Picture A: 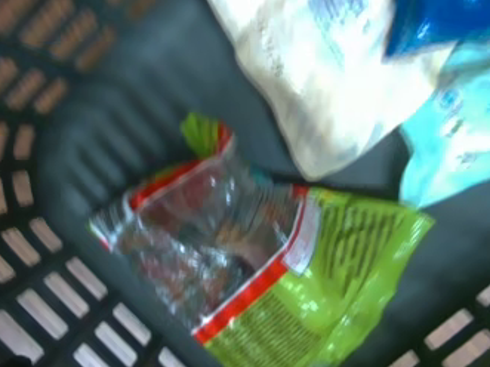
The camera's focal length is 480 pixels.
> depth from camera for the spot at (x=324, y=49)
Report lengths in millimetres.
Depth: 225 millimetres.
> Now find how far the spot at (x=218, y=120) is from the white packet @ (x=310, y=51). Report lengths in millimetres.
Around 68 millimetres.
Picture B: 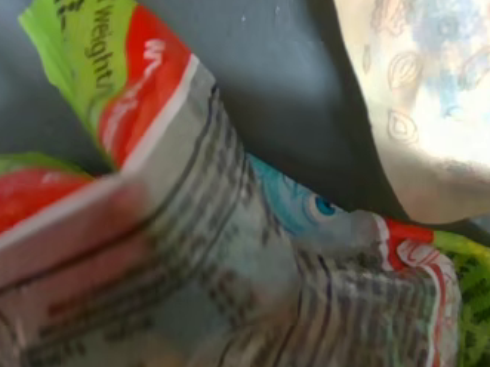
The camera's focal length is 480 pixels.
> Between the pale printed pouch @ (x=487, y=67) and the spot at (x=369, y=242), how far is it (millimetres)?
It comes to 33 millimetres.
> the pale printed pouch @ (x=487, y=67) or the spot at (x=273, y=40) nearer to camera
The closer one is the pale printed pouch @ (x=487, y=67).
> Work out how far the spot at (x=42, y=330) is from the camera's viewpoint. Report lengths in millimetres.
Its depth is about 66 millimetres.
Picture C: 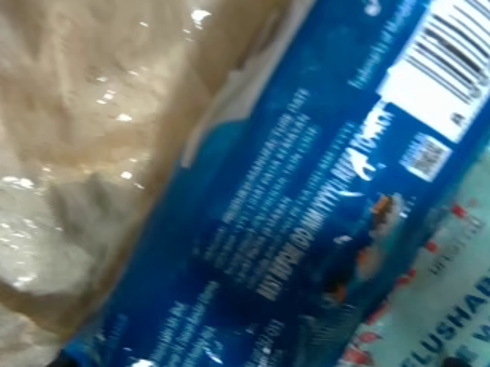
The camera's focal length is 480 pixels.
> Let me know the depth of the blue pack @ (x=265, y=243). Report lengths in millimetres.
About 81 millimetres.
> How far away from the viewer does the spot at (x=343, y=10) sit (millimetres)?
76 millimetres from the camera.
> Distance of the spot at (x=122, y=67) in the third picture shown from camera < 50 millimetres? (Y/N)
N
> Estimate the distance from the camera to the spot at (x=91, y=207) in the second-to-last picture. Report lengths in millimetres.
The camera is 64 millimetres from the spot at (x=91, y=207) in the second-to-last picture.
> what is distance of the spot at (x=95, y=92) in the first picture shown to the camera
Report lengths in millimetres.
That's 269 millimetres.
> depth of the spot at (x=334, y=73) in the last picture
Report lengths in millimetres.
It's about 76 millimetres away.
